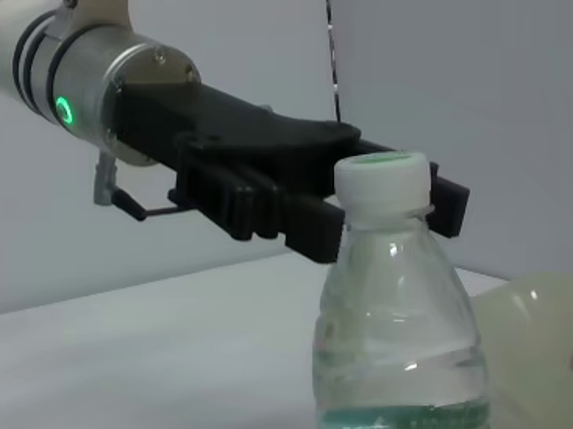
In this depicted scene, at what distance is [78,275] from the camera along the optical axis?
0.917 m

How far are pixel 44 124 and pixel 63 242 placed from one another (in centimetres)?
11.6

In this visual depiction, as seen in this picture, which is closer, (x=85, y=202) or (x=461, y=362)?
(x=461, y=362)

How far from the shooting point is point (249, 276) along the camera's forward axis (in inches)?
36.10

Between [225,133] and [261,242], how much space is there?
2.080ft

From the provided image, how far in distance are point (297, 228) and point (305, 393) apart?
11.26 inches

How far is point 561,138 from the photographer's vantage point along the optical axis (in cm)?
73.9

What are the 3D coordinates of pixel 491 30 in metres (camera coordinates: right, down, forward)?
(0.164, -0.149, 0.785)

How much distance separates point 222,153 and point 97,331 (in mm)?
467

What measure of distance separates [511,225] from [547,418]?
348 mm

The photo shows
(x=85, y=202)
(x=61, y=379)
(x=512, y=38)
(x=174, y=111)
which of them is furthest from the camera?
(x=85, y=202)

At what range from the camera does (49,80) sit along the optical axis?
453 millimetres

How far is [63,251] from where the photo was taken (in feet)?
2.975

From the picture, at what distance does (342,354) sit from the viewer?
0.318 m

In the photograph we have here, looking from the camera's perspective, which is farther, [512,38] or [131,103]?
[512,38]

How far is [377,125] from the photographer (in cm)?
95.9

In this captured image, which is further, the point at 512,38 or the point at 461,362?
the point at 512,38

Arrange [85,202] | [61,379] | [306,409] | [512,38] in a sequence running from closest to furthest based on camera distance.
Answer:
[306,409] → [61,379] → [512,38] → [85,202]

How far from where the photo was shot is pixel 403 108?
91.2 centimetres

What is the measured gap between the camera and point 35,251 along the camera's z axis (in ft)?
2.934

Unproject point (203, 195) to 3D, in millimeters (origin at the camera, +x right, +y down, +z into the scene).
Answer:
(-31, -7, 355)

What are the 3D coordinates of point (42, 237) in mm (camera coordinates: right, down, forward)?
(-235, 23, 896)

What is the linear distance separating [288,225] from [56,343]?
469 millimetres
